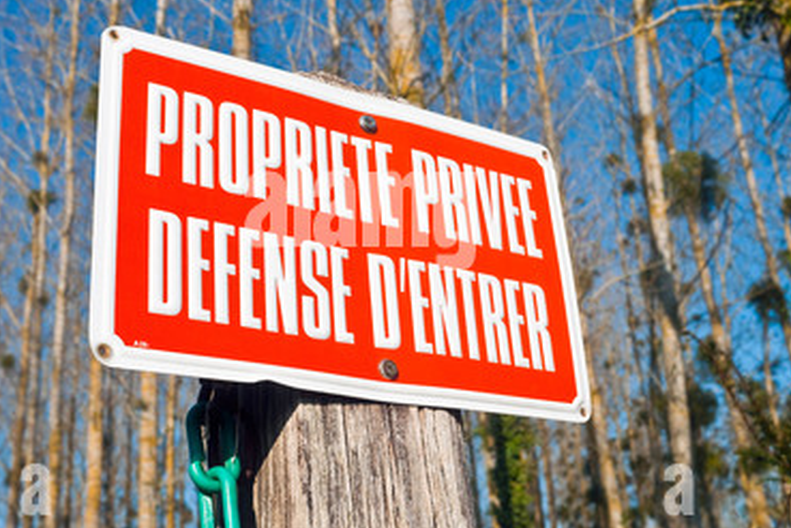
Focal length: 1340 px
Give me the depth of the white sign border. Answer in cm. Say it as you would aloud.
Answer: Seventy-six centimetres
